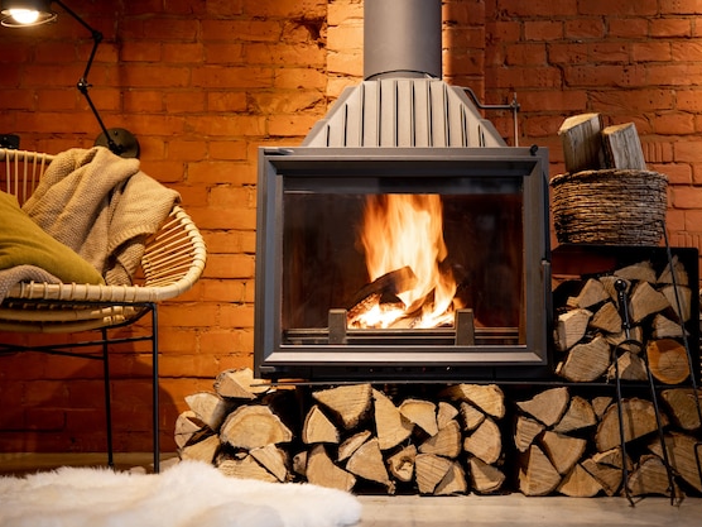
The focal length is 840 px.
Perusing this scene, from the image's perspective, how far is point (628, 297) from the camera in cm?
196

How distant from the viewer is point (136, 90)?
2734 mm

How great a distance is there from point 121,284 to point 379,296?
67 cm

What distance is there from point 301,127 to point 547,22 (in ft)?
2.85

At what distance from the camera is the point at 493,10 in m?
2.73

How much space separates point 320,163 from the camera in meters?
2.00

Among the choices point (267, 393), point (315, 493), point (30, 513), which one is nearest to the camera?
point (30, 513)

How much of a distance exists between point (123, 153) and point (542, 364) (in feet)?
4.96

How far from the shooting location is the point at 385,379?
1936 mm

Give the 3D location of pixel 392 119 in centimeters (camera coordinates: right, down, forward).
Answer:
(10, -37, 214)

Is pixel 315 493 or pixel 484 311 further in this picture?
pixel 484 311

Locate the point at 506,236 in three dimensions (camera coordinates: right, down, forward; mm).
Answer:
(378, -64, 2038)

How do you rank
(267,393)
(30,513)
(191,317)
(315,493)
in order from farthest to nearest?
(191,317), (267,393), (315,493), (30,513)

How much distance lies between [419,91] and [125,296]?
0.91 meters

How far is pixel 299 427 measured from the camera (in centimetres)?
204

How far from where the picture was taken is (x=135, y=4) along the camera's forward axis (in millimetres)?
2757

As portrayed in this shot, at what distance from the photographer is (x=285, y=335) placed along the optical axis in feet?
6.56

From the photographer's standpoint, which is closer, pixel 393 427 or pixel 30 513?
pixel 30 513

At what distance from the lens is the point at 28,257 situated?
6.10 ft

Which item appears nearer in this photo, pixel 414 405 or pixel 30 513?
pixel 30 513

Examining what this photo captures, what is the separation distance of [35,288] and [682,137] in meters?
1.98

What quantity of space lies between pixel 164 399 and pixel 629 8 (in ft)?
6.36

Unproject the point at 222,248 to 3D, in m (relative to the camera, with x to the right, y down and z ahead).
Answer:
(-0.41, -0.05, 2.68)
